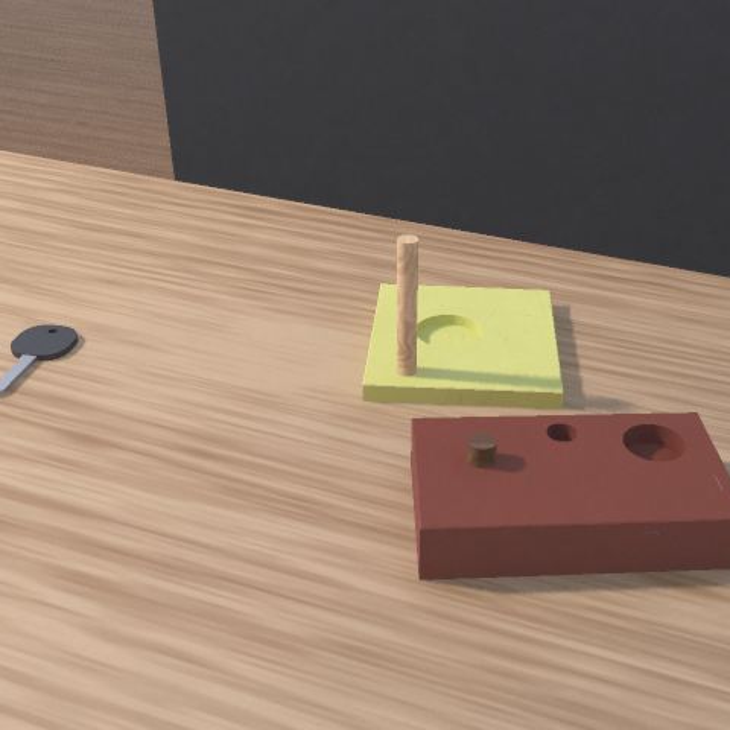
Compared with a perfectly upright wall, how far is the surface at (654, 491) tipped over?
90 degrees
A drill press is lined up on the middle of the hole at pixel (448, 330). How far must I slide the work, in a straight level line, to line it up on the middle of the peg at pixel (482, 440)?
12 cm
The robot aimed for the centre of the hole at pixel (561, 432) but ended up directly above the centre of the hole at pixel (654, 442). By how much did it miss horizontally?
4 cm
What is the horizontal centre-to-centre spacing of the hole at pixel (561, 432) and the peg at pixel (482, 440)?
4 cm
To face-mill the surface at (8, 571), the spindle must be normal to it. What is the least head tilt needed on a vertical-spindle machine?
0 degrees
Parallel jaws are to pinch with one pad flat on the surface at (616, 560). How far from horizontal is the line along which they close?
0 degrees
